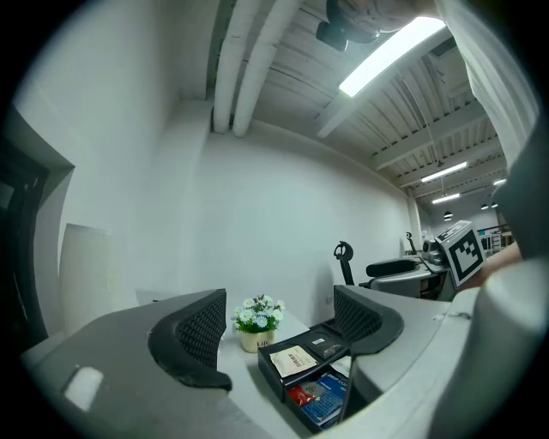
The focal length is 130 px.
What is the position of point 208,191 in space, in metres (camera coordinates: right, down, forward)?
(-0.632, -0.262, 1.107)

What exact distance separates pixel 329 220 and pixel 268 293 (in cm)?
111.7

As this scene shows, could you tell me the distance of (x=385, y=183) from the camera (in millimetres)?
2534

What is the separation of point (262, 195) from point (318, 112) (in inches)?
58.30

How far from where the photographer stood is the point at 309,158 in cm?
164.4

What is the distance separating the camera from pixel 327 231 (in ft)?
5.026

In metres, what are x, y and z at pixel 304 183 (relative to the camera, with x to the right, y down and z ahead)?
(0.341, -0.439, 1.526)

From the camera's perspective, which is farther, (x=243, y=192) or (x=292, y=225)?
(x=292, y=225)

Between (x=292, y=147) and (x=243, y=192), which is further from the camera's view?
(x=292, y=147)

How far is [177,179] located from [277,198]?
0.940 metres

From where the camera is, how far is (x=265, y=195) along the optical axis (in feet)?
4.312

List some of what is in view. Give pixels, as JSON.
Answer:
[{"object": "beige packet", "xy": [292, 359]}]

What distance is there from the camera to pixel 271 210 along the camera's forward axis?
1309 mm

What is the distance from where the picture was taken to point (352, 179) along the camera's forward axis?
6.387ft

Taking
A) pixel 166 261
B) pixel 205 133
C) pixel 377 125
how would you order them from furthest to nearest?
pixel 377 125 > pixel 205 133 > pixel 166 261

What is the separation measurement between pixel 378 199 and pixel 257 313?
9.662ft

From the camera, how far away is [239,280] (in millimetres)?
1073

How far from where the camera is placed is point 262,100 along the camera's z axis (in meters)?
1.291
